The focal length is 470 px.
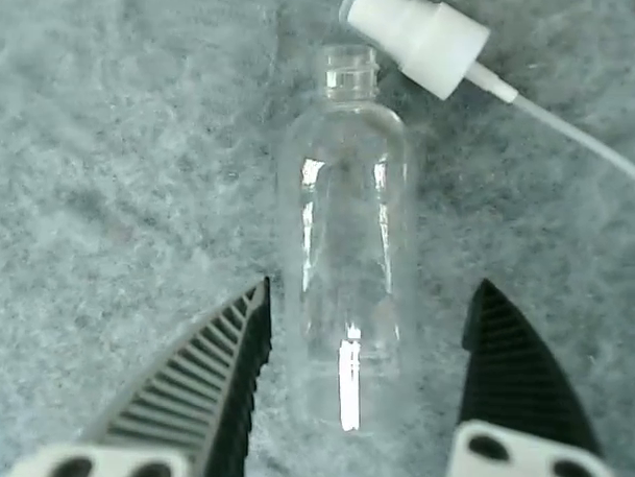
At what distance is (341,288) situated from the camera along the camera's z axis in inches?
6.42

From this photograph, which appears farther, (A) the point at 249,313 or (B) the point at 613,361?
(B) the point at 613,361

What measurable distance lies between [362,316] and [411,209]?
0.04 meters

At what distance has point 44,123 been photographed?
0.17 meters

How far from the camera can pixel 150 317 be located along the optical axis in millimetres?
175

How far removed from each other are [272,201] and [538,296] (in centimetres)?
9.5

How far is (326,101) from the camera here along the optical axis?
6.04 inches

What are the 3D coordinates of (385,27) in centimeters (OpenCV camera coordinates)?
(1.9, -6.0, 13.4)

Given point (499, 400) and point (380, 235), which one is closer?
point (499, 400)

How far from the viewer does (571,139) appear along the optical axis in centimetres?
14.8

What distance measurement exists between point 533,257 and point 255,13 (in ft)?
0.39

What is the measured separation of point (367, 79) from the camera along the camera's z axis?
151 millimetres

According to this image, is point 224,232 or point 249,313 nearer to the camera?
point 249,313

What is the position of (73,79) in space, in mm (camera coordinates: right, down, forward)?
(-83, -54, 163)

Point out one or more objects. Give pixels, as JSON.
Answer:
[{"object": "clear bottle", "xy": [348, 261]}]

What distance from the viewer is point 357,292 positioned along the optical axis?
0.16 m

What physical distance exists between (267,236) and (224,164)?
0.094ft

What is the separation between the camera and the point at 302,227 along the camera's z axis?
16.1cm
